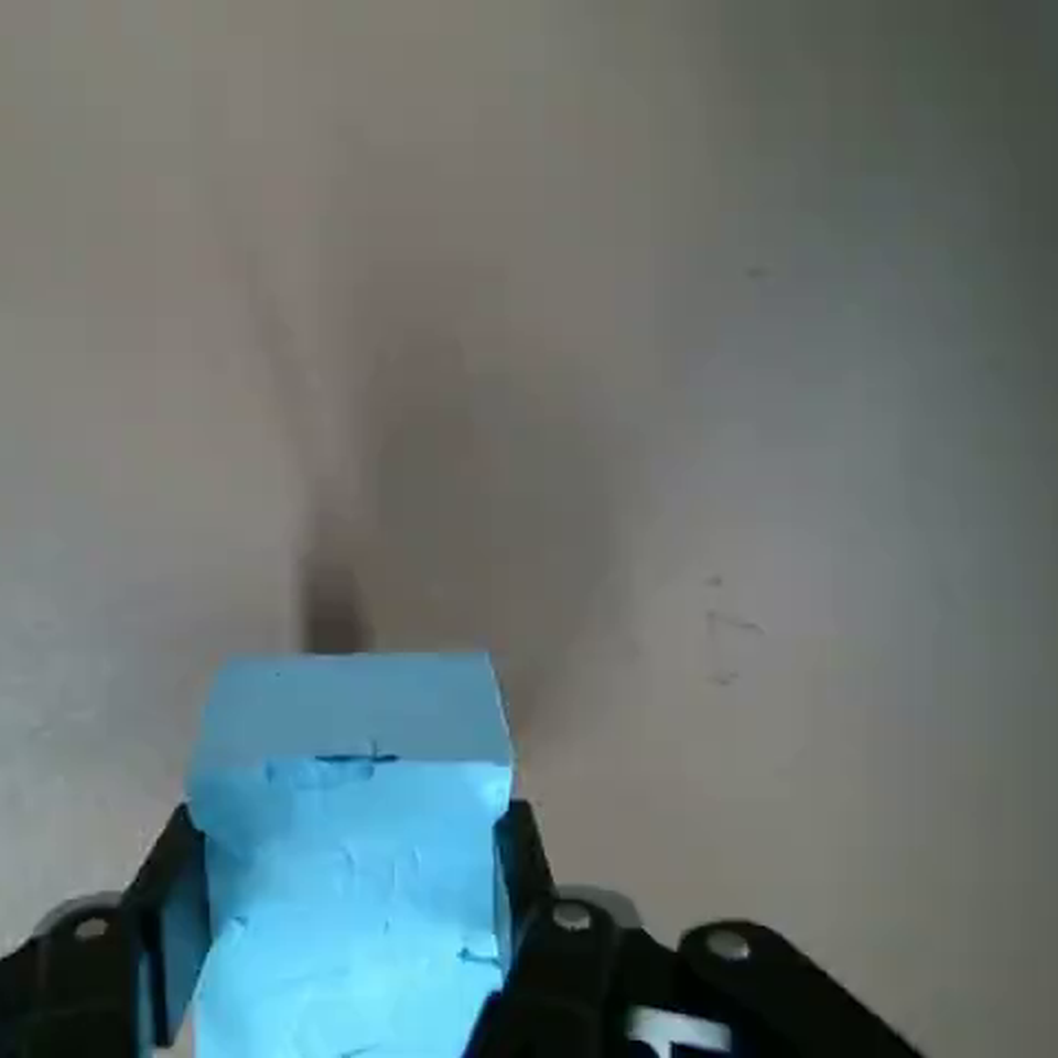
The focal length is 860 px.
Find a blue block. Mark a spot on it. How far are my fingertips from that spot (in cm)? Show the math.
Where the fingertips would meet: pixel (359, 831), depth ≈ 15.6 cm
Blue block: pixel (347, 776), depth ≈ 13.0 cm
Forward = object depth − fingertip depth = 13.0 − 15.6 = -2.6 cm
Right of the fingertips ≈ 0.0 cm
Down from the fingertips ≈ -1.7 cm
Total distance = √(forward² + right² + down²) = √((-2.6)² + 0.0² + (-1.7)²) = 3.1 cm
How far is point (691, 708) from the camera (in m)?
0.241
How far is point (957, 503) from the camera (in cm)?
23.5
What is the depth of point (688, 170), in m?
0.213
